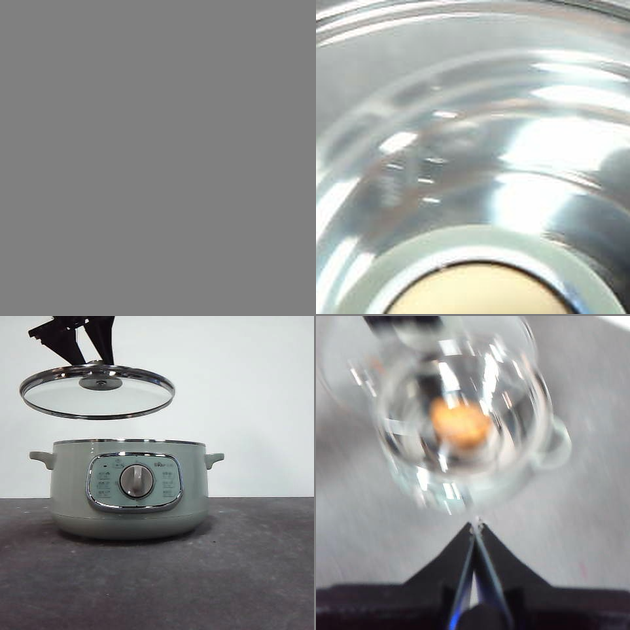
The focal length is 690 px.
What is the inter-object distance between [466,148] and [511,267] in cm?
9.0

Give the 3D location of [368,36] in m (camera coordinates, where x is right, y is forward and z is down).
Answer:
(-0.032, 0.218, -0.037)

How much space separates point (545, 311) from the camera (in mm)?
113

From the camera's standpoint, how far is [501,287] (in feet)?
0.377

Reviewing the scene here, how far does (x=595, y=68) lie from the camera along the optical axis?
0.671ft

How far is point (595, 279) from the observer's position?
0.429 ft

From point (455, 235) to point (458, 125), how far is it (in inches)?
3.13

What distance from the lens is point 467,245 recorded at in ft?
0.408

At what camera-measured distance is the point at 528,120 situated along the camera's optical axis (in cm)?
20.6

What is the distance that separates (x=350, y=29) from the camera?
0.628 feet

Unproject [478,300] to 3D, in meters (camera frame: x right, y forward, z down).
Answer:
(0.001, 0.114, 0.024)

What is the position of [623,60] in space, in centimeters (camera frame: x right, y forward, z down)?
(4.3, 20.3, -2.8)

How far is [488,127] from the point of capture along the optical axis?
20.6cm

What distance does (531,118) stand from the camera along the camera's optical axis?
0.675 ft
